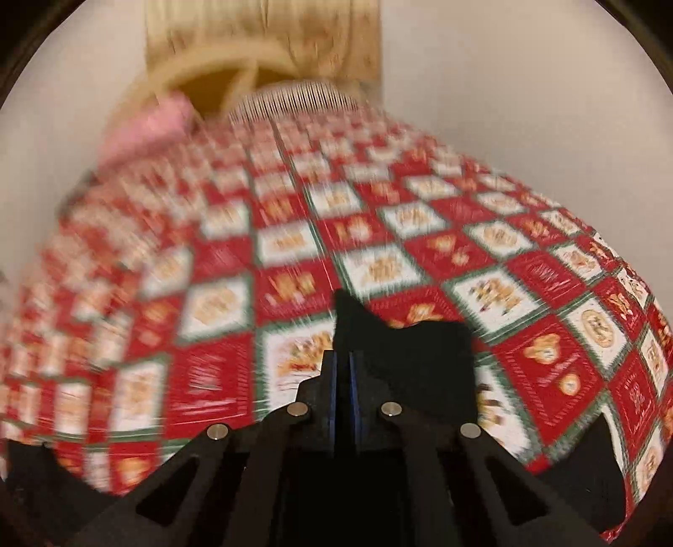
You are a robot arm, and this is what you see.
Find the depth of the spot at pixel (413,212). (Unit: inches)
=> 15.5 inches or so.
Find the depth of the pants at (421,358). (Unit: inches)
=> 7.8 inches or so.
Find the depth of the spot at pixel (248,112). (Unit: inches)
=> 40.5 inches or so.
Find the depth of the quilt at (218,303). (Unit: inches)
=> 11.1 inches or so.
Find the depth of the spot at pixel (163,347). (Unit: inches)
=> 9.5 inches or so.
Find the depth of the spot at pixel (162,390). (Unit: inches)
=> 7.9 inches or so.
